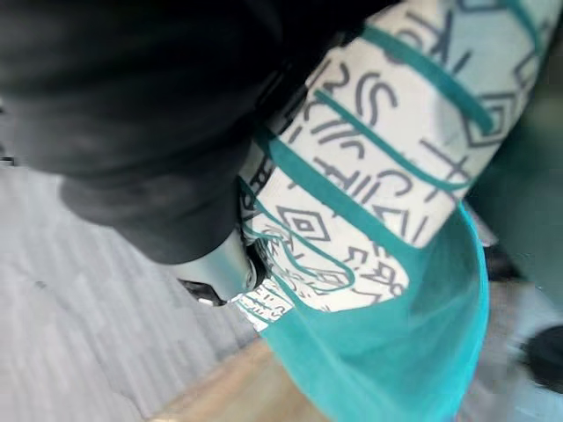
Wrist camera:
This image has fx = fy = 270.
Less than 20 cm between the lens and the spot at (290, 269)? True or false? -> true
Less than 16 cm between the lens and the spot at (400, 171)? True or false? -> true
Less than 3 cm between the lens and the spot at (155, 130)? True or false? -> false
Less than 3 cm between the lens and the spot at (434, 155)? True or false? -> false
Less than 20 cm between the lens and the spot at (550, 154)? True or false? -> true
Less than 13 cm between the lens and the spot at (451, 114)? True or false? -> true
